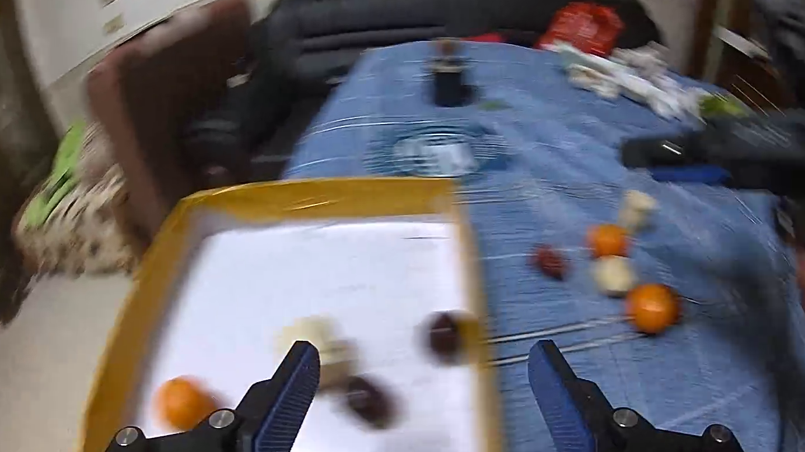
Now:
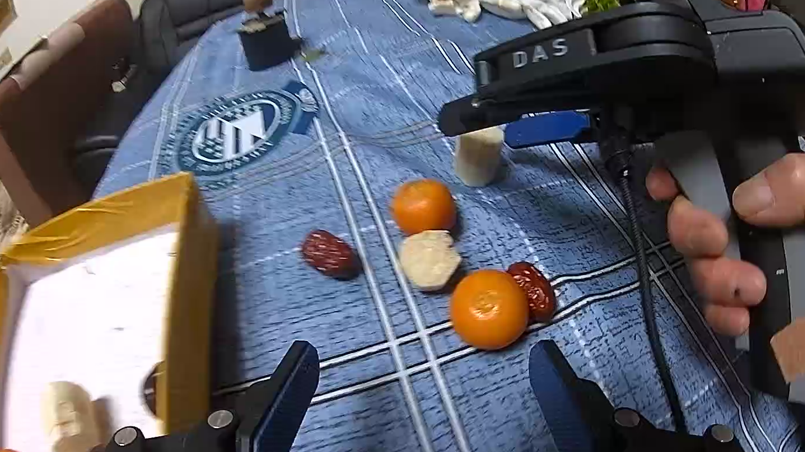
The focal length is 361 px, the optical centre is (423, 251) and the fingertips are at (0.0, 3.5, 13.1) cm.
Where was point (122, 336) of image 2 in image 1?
[364, 294]
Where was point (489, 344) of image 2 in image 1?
[654, 330]
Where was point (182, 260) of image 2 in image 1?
[464, 242]
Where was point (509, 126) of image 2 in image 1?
[655, 196]
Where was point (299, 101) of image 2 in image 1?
[494, 144]
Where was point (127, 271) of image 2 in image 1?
[366, 243]
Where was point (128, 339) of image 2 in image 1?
[372, 297]
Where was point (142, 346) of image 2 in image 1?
[393, 304]
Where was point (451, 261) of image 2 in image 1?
[631, 277]
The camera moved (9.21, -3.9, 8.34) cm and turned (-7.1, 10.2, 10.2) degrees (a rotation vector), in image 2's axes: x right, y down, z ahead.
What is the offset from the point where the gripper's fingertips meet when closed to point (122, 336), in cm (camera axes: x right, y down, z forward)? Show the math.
Same point in image 1: (364, 294)
Lens distortion: too large to triangulate
Estimated depth ≈ 14.9 cm
Right of the camera ≈ -17.3 cm
Down from the camera ≈ 4.9 cm
Offset = (right, down, depth) - fingertips = (-17.3, 4.9, 14.9) - (0.0, 3.5, 13.1) = (-17.3, 1.4, 1.8) cm
Would closing now pinch that exact spot? no
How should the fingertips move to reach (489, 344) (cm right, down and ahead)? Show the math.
Same point in image 1: (654, 330)
Lens distortion: noticeable, but triangulation still works here
With the camera's turn undone = (654, 330) rotated by (7.1, -10.2, -10.2) degrees = (575, 247)
Shift in y = 247 - 344 = -97 px
Pixels from centre = 247 - 251 = -4 px
Depth = (focal length · move down - pixels from centre · move ahead) / shift = (361 · (-3.9) - (-4) · 8.34) / (-97) = (-1407.9 - (-33.36)) / (-97) = -1374.54 / (-97) = 14.2 cm
Right of the camera ≈ 2.7 cm
Down from the camera ≈ 3.8 cm
Offset = (right, down, depth) - fingertips = (2.7, 3.8, 14.2) - (0.0, 3.5, 13.1) = (2.7, 0.3, 1.1) cm
Would closing now pinch that exact spot? maybe
